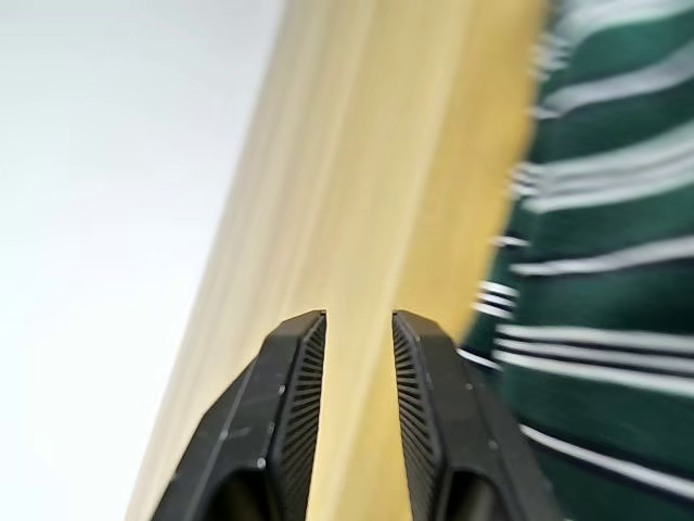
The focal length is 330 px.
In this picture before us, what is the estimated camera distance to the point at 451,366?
65 mm

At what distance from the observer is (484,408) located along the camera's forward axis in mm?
59

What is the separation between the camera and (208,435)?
0.184 feet

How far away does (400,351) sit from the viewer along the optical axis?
0.083 m

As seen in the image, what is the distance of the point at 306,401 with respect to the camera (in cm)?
6.9

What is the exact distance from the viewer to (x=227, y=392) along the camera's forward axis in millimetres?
62

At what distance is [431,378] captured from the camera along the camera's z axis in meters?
0.063
